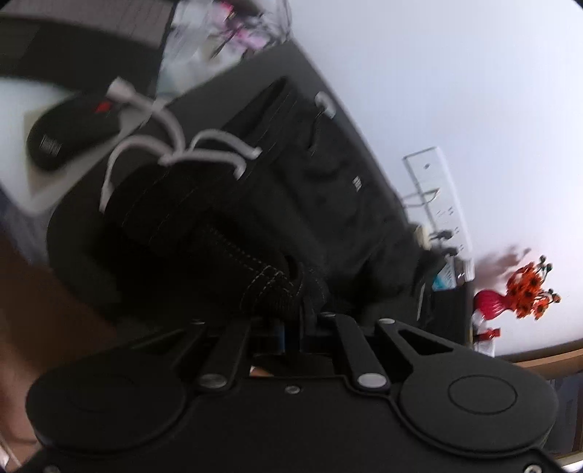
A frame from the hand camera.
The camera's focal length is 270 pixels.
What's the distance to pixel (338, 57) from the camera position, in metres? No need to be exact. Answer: It's about 0.50 m away.
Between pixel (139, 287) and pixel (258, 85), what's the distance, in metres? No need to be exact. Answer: They're about 0.33 m apart.
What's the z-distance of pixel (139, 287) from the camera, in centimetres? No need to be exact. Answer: 20 cm from the camera.
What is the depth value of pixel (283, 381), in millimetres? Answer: Maybe 61 mm.
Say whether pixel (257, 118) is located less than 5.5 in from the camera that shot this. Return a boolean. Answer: false
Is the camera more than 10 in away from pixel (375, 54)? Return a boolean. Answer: true
